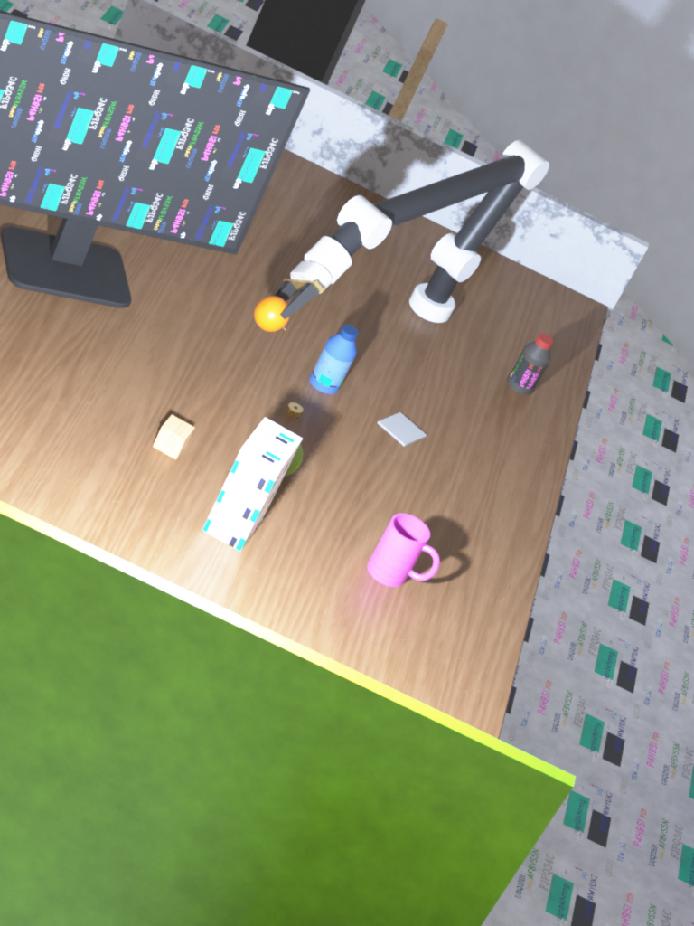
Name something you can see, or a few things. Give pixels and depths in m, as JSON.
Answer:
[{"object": "mug", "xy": [401, 552], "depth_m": 3.535}, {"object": "box", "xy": [252, 484], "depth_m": 3.426}]

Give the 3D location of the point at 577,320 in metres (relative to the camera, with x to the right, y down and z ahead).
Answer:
(0.457, -0.282, 4.476)

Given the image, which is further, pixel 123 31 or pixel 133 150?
pixel 123 31

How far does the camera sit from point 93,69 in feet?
11.950

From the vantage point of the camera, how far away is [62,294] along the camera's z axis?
12.552 feet

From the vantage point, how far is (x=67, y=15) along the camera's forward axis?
21.532 ft

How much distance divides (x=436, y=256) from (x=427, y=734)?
1.595m

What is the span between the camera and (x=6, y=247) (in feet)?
12.667

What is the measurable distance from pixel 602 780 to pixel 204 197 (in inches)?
67.50

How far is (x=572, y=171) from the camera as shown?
22.145ft

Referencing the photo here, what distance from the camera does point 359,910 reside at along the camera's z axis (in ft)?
9.678

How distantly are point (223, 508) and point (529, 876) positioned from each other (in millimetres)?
1435

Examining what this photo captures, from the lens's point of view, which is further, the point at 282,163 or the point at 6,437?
the point at 282,163

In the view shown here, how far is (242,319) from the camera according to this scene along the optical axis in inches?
157.41

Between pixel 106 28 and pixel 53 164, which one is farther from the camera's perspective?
pixel 106 28

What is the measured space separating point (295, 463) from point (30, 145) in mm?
683

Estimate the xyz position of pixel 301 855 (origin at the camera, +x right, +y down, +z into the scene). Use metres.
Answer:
(-0.059, 0.506, 2.921)

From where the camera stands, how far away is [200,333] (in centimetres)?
391.2
